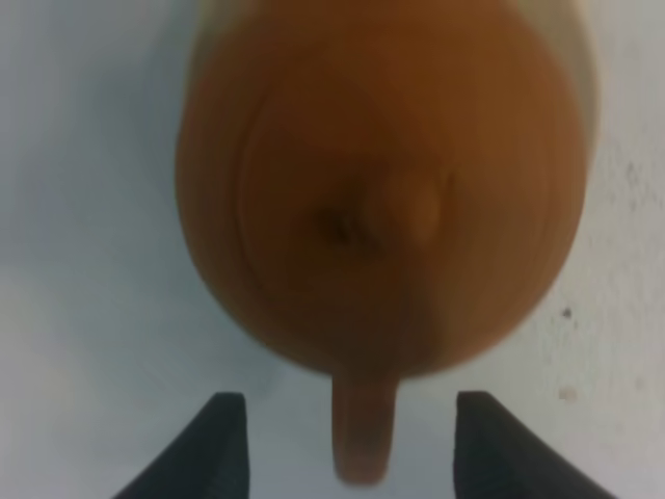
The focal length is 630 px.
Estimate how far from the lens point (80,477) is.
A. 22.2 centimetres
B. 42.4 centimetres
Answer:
A
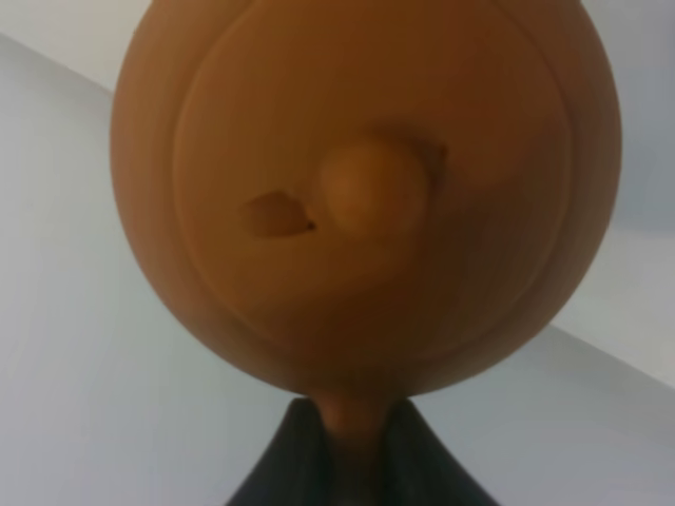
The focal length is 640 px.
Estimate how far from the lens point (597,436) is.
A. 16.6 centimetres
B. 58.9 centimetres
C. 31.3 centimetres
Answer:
C
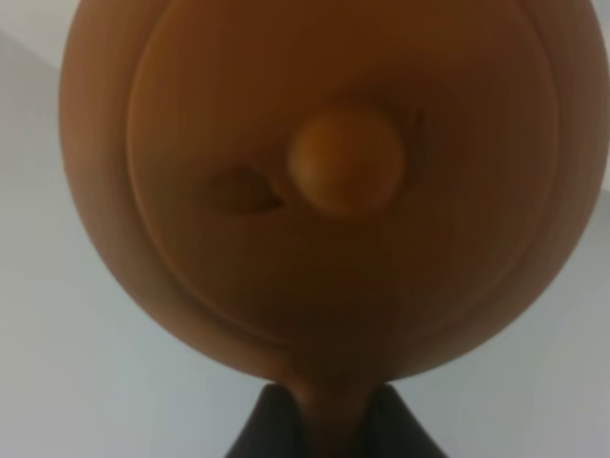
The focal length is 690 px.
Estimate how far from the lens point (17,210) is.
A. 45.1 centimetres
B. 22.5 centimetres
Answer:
A
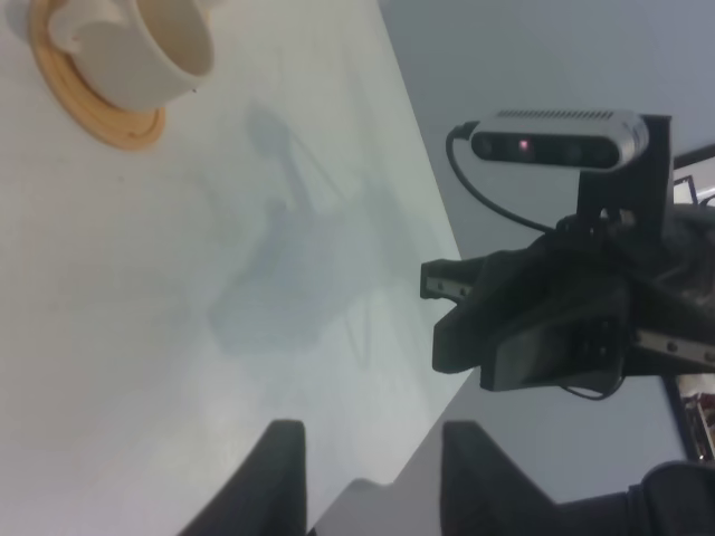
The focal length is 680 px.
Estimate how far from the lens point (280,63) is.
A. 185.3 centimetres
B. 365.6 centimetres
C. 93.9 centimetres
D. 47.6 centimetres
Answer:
D
